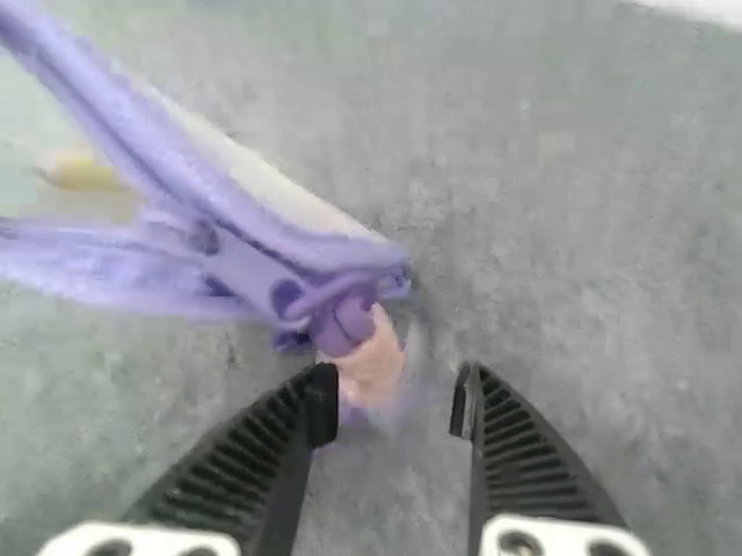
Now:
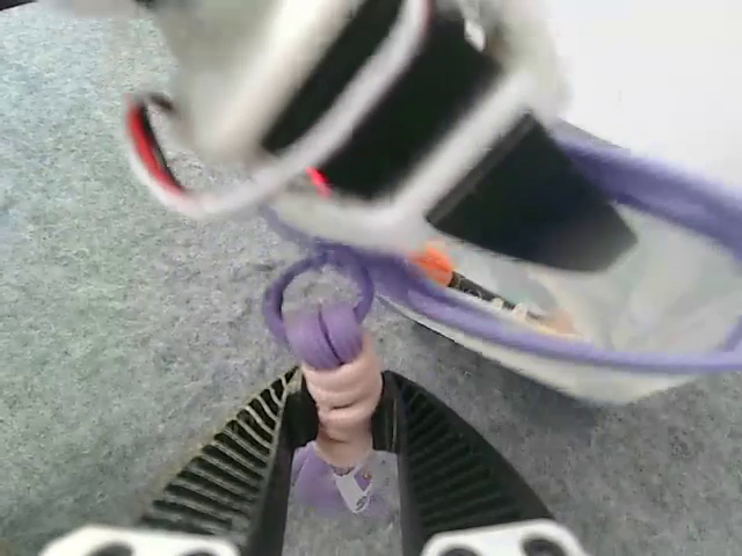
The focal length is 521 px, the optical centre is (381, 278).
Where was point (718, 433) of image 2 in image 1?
out of view
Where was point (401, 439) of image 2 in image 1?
on the gripper
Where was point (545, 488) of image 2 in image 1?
[562, 424]
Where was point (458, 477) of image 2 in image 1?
on the gripper
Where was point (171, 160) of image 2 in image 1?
hidden
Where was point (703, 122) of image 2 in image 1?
out of view
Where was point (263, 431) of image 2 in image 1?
on the gripper
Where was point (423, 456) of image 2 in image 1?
on the gripper
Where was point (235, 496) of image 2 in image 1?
on the gripper
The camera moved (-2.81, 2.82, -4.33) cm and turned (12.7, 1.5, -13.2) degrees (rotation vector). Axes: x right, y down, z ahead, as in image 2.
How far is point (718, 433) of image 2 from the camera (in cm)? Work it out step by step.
Match in image 1: out of view, so can't triangulate
Depth ≈ 28.9 cm
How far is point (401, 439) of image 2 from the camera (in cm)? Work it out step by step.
Match in image 1: it moves with the camera, so can't triangulate
Depth ≈ 10.6 cm
